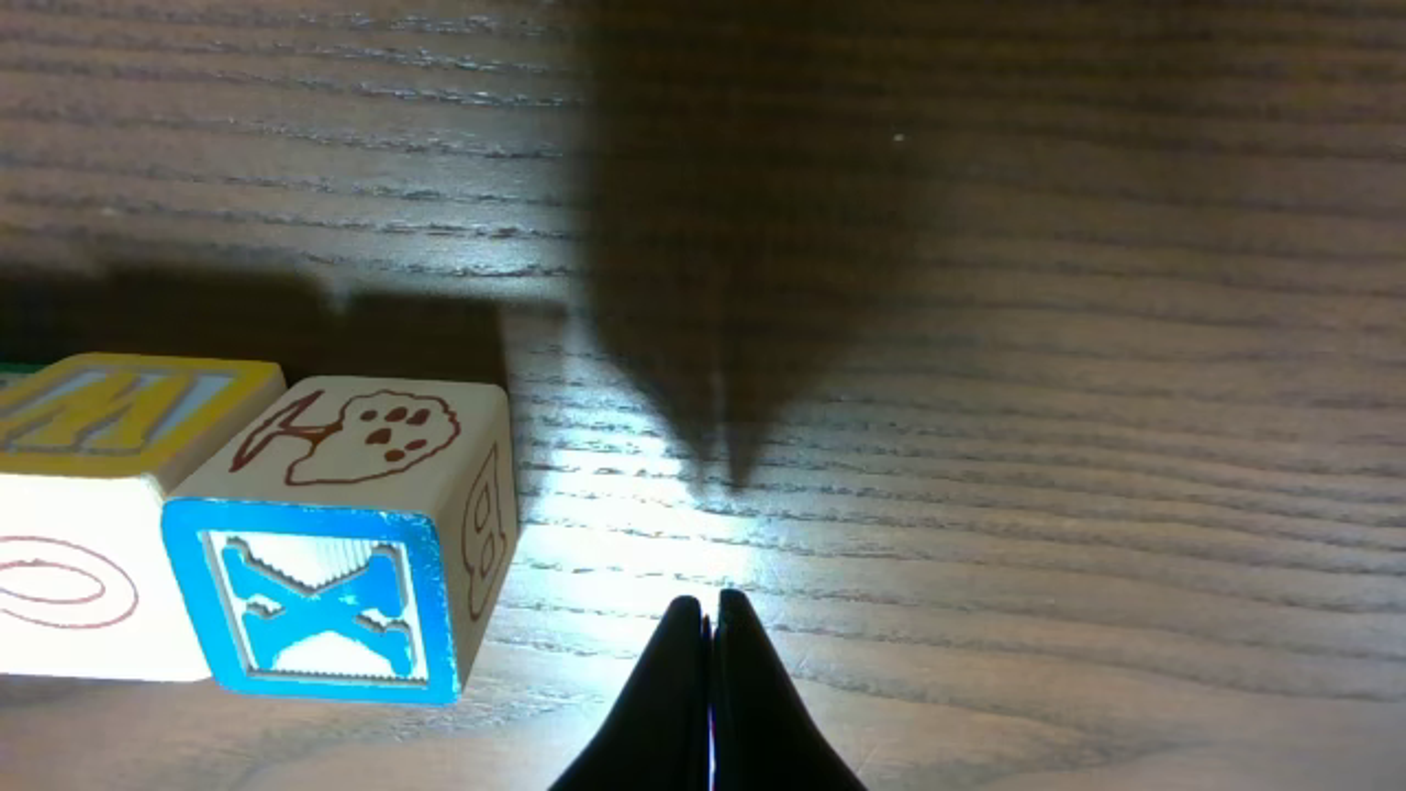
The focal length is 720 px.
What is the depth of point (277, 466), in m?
0.080
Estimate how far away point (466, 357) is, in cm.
9.9
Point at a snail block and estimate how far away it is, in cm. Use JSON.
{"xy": [339, 526], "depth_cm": 7.5}
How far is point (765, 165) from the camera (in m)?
0.087
